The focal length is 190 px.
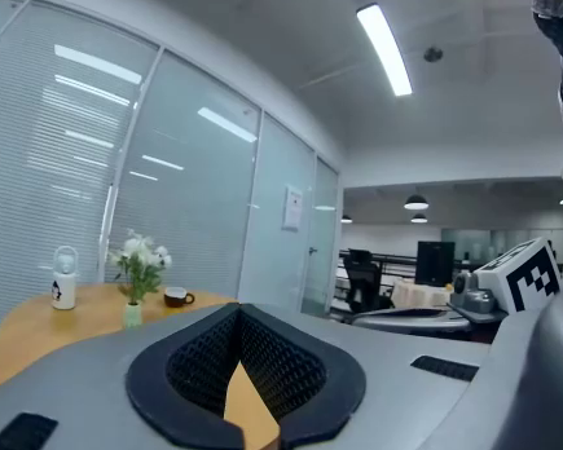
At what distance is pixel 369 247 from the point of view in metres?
5.63

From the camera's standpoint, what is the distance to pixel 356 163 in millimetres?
3236

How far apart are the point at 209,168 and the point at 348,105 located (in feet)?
9.95

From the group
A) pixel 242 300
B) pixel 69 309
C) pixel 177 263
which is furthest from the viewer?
pixel 242 300

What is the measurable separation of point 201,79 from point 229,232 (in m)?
1.25

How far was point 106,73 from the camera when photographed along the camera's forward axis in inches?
25.59

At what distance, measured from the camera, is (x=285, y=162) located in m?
2.06

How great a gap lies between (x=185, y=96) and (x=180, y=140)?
0.36 metres

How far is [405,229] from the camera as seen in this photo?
216.22 inches

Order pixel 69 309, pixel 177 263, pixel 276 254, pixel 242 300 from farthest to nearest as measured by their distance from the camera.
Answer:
pixel 276 254 → pixel 242 300 → pixel 177 263 → pixel 69 309

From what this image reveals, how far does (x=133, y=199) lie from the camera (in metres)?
0.91

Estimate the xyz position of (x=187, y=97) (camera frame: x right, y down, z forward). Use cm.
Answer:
(-63.8, -92.3, 111.3)

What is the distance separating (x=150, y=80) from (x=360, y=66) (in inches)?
84.19

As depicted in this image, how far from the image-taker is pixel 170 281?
3.679 ft

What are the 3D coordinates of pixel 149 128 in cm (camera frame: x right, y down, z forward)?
(-79.2, -60.1, 93.4)

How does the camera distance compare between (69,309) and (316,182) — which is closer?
(69,309)

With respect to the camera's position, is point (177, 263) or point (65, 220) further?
point (177, 263)

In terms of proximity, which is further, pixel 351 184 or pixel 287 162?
pixel 351 184

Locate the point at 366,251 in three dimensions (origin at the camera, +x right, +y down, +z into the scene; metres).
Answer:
(0.959, 0.299, 2.204)

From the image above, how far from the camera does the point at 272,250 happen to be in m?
1.94

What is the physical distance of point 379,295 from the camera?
2.27 metres

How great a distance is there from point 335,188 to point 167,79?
275.2 centimetres

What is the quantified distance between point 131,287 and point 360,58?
10.738 feet
